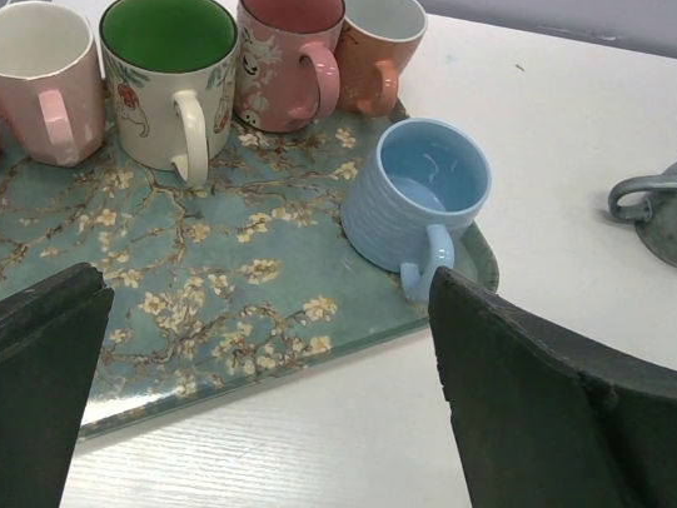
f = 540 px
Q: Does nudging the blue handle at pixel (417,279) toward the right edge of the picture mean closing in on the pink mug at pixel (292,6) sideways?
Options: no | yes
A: no
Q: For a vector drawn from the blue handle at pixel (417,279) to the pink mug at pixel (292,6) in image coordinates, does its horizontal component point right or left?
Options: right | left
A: left
